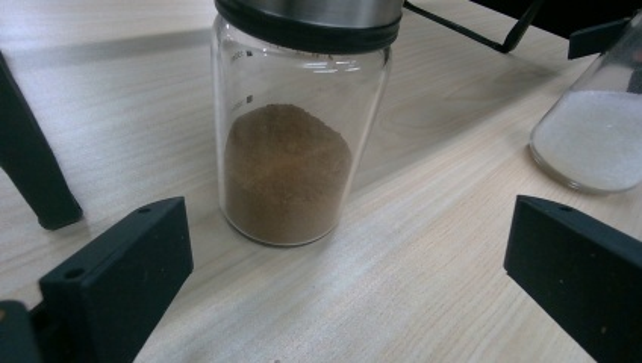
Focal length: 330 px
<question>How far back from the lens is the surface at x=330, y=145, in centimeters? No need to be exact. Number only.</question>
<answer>11</answer>
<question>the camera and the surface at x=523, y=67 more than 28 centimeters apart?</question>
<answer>yes</answer>
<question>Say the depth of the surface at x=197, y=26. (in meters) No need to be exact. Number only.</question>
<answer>0.29</answer>
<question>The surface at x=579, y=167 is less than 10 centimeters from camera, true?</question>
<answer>no</answer>
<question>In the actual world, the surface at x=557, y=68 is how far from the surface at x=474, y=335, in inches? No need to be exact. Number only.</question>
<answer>15</answer>
